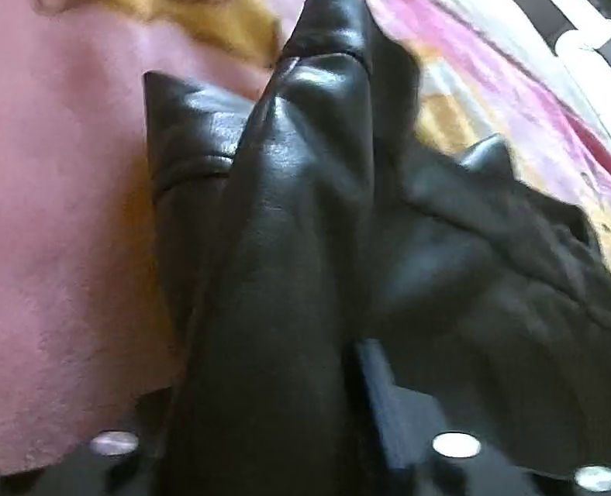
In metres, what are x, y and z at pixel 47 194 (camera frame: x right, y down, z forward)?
(-0.081, -0.017, 0.135)

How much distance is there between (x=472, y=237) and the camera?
192 mm

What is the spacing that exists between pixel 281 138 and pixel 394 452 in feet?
0.252

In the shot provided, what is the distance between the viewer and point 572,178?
0.483m

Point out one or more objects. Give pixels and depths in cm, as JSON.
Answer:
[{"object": "black leather jacket", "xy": [284, 227], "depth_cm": 10.4}]

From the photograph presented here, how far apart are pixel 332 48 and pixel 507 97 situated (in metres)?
0.440

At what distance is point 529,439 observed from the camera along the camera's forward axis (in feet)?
0.528

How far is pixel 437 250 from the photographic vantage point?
0.178 metres

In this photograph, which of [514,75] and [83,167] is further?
[514,75]

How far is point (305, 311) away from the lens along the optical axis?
0.098m

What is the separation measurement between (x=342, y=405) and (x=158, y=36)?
194 mm

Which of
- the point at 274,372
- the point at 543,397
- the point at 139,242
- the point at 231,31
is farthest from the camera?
the point at 231,31

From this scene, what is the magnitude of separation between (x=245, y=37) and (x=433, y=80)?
0.198 m

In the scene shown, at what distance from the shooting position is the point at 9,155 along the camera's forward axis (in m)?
0.133

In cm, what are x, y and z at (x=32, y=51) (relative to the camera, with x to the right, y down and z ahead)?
(-11.0, -8.0, 16.0)

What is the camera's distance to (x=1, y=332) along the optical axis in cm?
10.6

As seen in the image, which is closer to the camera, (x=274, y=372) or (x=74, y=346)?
(x=274, y=372)

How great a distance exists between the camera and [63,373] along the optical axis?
11.1cm
